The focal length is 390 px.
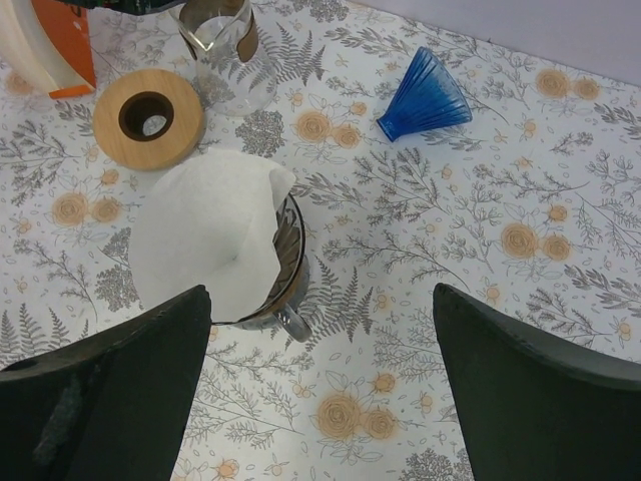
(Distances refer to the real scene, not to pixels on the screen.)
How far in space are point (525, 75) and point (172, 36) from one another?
0.435 meters

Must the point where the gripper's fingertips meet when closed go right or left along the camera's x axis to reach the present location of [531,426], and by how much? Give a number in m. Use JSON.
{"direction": "right", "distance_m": 0.044}

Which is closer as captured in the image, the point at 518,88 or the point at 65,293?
the point at 65,293

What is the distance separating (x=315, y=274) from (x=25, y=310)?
1.017ft

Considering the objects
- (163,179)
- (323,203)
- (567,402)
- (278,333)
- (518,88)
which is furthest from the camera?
(518,88)

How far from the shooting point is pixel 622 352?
15.66 inches

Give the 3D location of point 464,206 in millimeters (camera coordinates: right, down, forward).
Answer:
(154, -42, 433)

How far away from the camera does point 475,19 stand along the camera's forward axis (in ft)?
1.498

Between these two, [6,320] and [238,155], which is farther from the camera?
[6,320]

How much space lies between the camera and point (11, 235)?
428 mm

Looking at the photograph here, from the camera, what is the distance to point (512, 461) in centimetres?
8.7

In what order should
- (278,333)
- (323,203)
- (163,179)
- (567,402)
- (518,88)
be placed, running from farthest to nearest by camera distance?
1. (518,88)
2. (323,203)
3. (278,333)
4. (163,179)
5. (567,402)

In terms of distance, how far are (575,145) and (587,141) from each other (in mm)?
15

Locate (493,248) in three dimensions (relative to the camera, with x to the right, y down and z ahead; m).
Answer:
(0.182, 0.004, 0.423)

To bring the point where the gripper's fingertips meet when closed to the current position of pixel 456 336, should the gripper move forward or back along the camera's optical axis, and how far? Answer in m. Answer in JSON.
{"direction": "back", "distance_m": 0.025}

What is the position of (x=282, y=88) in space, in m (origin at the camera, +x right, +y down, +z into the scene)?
(-0.050, -0.186, 0.467)

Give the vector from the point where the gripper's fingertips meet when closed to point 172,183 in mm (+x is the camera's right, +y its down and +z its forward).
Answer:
(-91, -57, 91)

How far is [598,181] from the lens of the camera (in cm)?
43.8

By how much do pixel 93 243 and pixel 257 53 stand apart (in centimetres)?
26.9

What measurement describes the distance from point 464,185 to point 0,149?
53.5cm

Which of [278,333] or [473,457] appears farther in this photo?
[278,333]

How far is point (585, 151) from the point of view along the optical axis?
44.6 centimetres

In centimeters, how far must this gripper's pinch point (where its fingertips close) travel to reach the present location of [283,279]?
10.9

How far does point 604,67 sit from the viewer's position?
45.8 centimetres

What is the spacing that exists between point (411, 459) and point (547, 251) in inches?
10.20

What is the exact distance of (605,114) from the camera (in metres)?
0.457

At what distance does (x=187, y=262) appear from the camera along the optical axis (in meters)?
0.266
